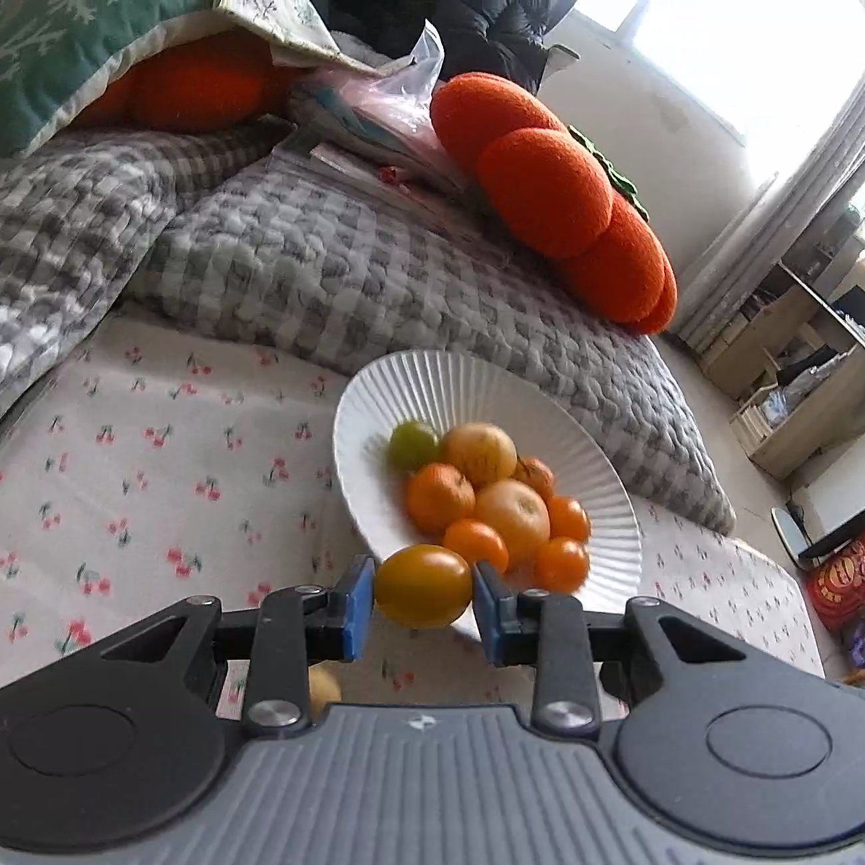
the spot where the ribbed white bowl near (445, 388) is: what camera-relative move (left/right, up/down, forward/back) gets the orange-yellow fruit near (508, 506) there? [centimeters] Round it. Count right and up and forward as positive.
(-3, 7, 7)
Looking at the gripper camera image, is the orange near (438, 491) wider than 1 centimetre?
yes
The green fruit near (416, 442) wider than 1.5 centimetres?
yes
